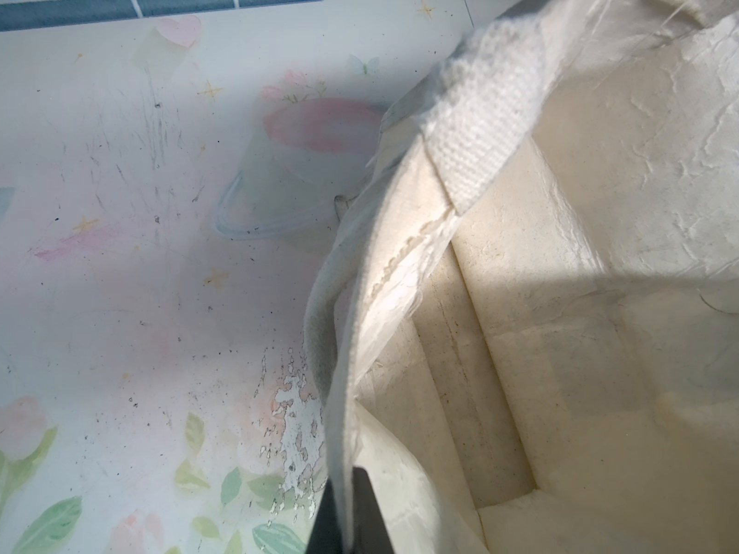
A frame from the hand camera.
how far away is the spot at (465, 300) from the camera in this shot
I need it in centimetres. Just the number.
31.4
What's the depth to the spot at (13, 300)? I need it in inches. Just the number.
10.1
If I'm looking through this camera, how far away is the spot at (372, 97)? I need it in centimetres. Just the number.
40.8
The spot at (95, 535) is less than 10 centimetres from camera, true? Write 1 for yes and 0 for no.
0
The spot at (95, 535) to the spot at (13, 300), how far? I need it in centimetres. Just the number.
20.4
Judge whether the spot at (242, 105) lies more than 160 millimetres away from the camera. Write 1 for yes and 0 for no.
1
